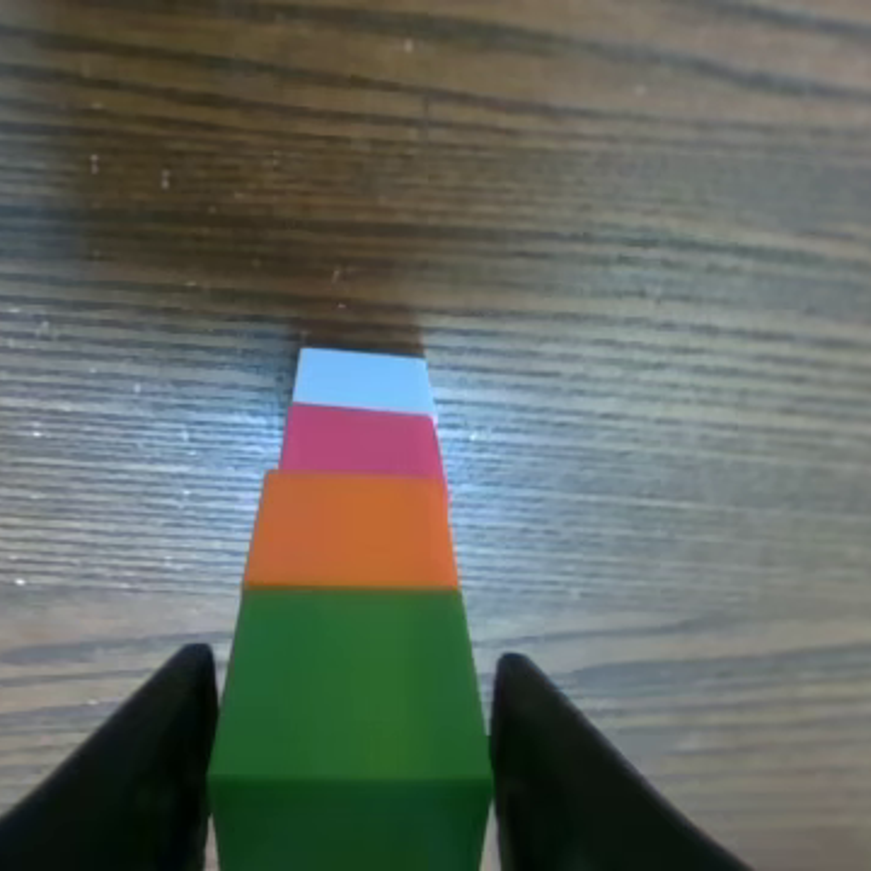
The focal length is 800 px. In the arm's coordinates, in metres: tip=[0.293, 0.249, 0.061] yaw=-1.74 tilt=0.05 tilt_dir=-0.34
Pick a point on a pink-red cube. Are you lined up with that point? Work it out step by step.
Pink-red cube: pixel (364, 446)
Going straight down, the gripper lands at: (350, 687)
Offset right in the picture: about 0.002 m
Offset up in the picture: about 0.018 m
Picture right, in the arm's axes = (cos(yaw), sin(yaw)) = (cos(-1.74), sin(-1.74)) = (-0.168, -0.986)
Picture up, in the arm's axes = (-sin(yaw), cos(yaw)) = (0.986, -0.168)
Move = offset right * picture right + offset up * picture up = 0.002 * (-0.168, -0.986) + 0.018 * (0.986, -0.168) = (0.017, -0.005) m
Target = tip + move = (0.293, 0.249) + (0.017, -0.005) = (0.310, 0.244) m
Length of the move = sqrt(0.017^2 + (-0.005)^2) = 0.018 m
Lined up (within 0.02 m)? 0.018 < 0.02, so yes
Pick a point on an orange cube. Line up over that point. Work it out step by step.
Orange cube: pixel (352, 533)
Going straight down, the gripper lands at: (350, 687)
Offset right in the picture: about 0.000 m
Offset up in the picture: about 0.017 m
Picture right, in the arm's axes = (cos(yaw), sin(yaw)) = (cos(-1.74), sin(-1.74)) = (-0.168, -0.986)
Picture up, in the arm's axes = (-sin(yaw), cos(yaw)) = (0.986, -0.168)
Move = offset right * picture right + offset up * picture up = 0.000 * (-0.168, -0.986) + 0.017 * (0.986, -0.168) = (0.017, -0.003) m
Target = tip + move = (0.293, 0.249) + (0.017, -0.003) = (0.310, 0.246) m
Length of the move = sqrt(0.017^2 + (-0.003)^2) = 0.017 m
Already lined up (within 0.02 m)? 0.017 < 0.02, so yes
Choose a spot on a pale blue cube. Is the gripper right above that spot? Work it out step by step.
Pale blue cube: pixel (364, 383)
Going straight down, the gripper lands at: (350, 687)
Offset right in the picture: about 0.002 m
Offset up in the picture: about 0.017 m
Picture right, in the arm's axes = (cos(yaw), sin(yaw)) = (cos(-1.74), sin(-1.74)) = (-0.168, -0.986)
Picture up, in the arm's axes = (-sin(yaw), cos(yaw)) = (0.986, -0.168)
Move = offset right * picture right + offset up * picture up = 0.002 * (-0.168, -0.986) + 0.017 * (0.986, -0.168) = (0.016, -0.005) m
Target = tip + move = (0.293, 0.249) + (0.016, -0.005) = (0.309, 0.244) m
Length of the move = sqrt(0.016^2 + (-0.005)^2) = 0.017 m
Lined up (within 0.02 m)? 0.017 < 0.02, so yes
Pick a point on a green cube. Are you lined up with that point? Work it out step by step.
Green cube: pixel (352, 678)
Going straight down, the gripper lands at: (350, 687)
Offset right in the picture: about 0.001 m
Offset up in the picture: about 0.013 m
Picture right, in the arm's axes = (cos(yaw), sin(yaw)) = (cos(-1.74), sin(-1.74)) = (-0.168, -0.986)
Picture up, in the arm's axes = (-sin(yaw), cos(yaw)) = (0.986, -0.168)
Move = offset right * picture right + offset up * picture up = 0.001 * (-0.168, -0.986) + 0.013 * (0.986, -0.168) = (0.013, -0.003) m
Target = tip + move = (0.293, 0.249) + (0.013, -0.003) = (0.306, 0.246) m
Length of the move = sqrt(0.013^2 + (-0.003)^2) = 0.013 m
Lined up (within 0.02 m)? 0.013 < 0.02, so yes
